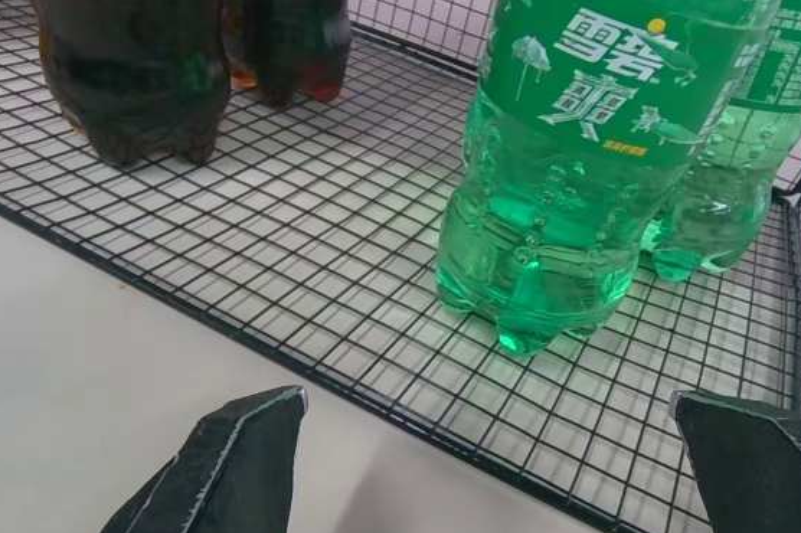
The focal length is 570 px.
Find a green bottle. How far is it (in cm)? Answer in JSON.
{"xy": [598, 157], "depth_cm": 13.7}
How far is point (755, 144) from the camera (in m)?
0.204
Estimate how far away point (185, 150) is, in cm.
21.8
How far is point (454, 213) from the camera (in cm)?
17.4
